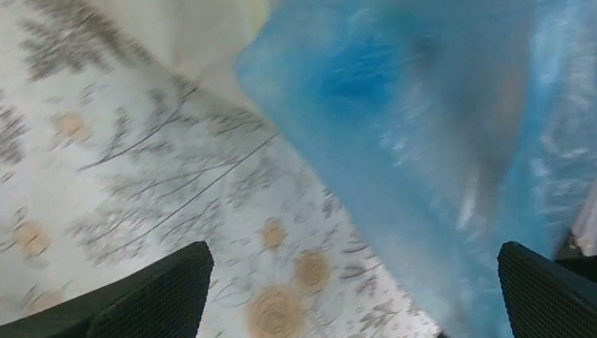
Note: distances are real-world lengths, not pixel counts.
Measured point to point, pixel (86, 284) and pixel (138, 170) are 2.6 in apart.
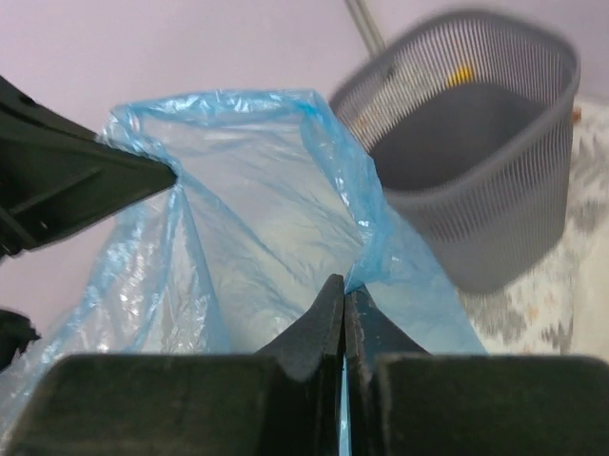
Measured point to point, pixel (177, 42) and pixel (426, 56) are 16.8 in apart.
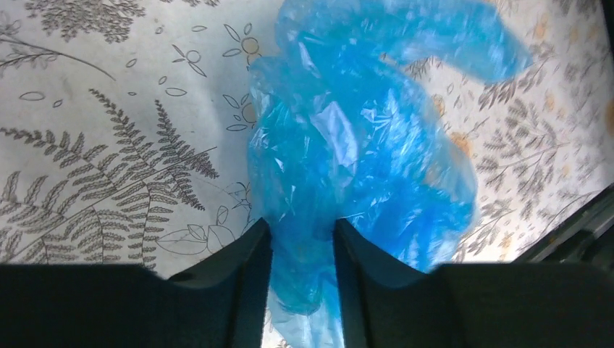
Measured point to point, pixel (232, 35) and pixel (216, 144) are 2.3 in apart.
